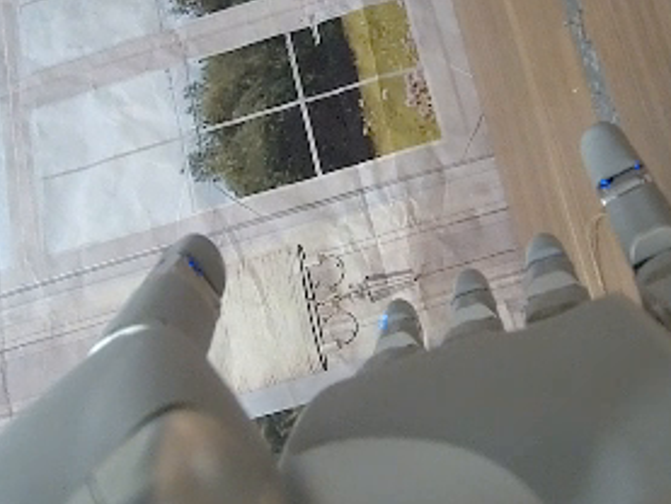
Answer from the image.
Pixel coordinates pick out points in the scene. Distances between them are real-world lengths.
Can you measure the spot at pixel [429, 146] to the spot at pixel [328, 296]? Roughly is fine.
~17 centimeters

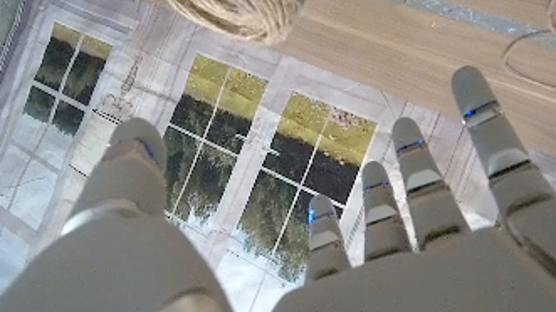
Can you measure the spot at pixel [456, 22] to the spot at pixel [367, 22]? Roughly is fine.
~10 centimeters

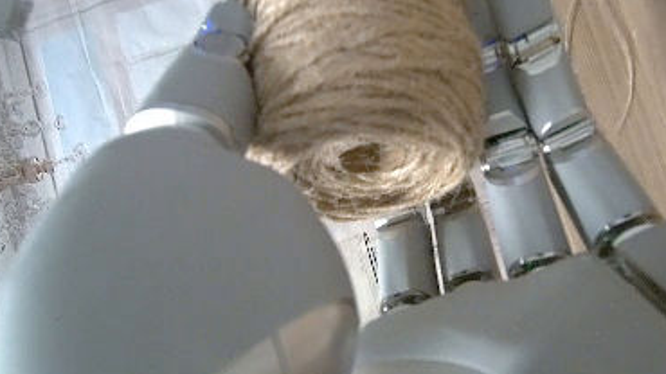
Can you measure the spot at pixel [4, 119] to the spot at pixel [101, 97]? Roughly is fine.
~14 centimeters

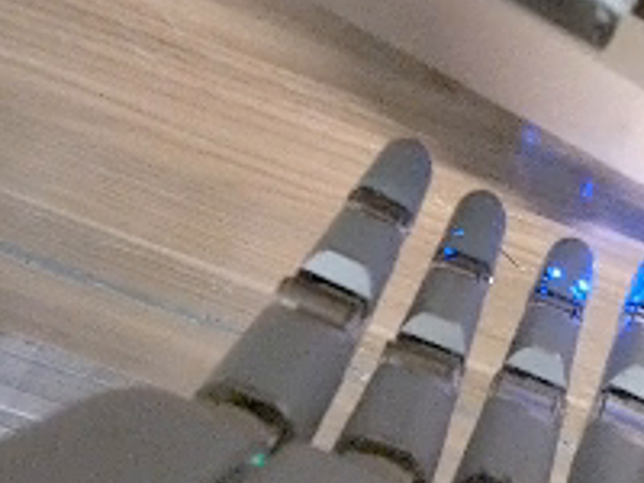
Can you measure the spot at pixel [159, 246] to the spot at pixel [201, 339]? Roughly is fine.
~14 centimeters

